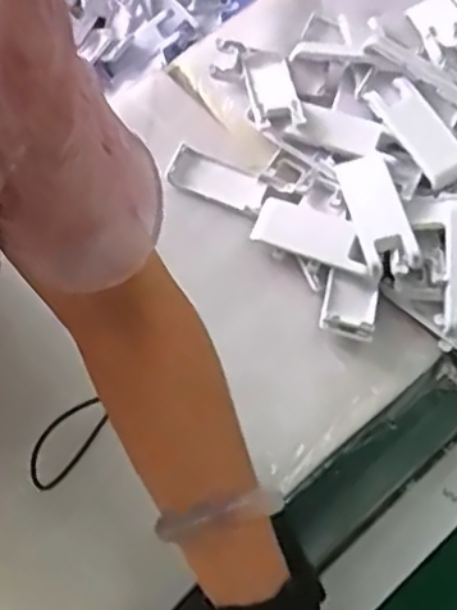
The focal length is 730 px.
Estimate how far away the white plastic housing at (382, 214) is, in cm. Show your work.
Opposite edges: (372, 154), (411, 267)
Physical size ~ 9.4 cm
Size in pixels = sqrt((411 - 372)**2 + (267 - 154)**2) = 120 px
Depth = focal length * physical size / size in pixels = 730 * 9.4 / 120 = 57.2 cm
